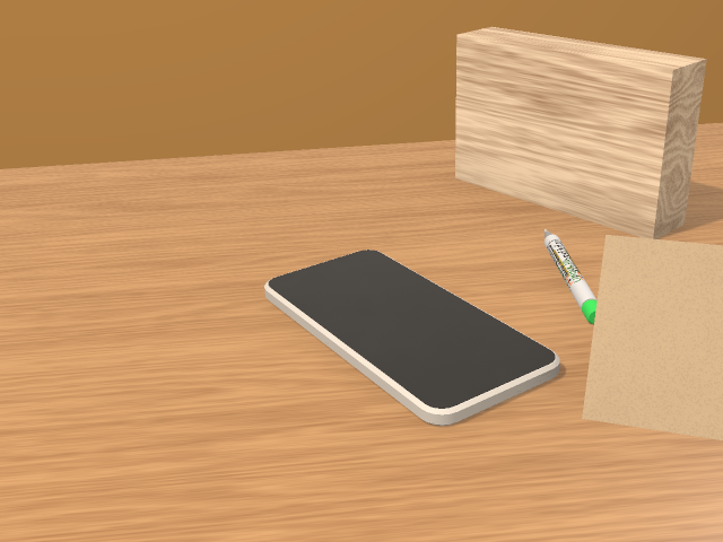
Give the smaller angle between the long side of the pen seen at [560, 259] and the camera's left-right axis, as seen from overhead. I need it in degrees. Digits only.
88

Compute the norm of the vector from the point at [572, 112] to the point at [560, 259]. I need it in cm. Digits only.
10.4

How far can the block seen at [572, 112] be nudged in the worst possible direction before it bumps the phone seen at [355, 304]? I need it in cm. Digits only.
13.1

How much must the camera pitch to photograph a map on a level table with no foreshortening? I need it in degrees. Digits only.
64

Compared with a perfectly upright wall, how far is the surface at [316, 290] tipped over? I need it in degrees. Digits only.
90

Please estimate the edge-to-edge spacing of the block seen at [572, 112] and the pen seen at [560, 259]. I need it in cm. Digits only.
3.8

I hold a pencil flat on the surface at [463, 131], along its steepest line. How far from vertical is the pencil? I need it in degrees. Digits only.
0

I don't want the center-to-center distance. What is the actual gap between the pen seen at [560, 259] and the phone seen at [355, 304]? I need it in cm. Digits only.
3.8

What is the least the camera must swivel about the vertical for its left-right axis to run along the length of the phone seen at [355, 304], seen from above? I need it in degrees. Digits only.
56

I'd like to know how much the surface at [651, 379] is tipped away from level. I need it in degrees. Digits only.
44

